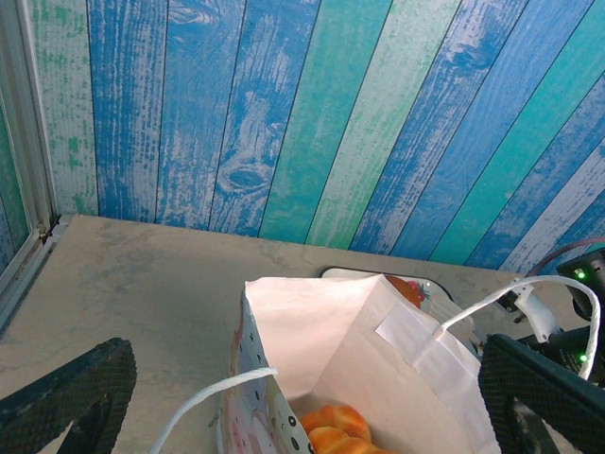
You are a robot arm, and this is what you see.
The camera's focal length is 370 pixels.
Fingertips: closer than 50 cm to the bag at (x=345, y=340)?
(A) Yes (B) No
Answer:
A
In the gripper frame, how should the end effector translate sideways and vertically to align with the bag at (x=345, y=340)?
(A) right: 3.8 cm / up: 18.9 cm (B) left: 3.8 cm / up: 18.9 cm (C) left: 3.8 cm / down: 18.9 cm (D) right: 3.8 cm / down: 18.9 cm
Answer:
D
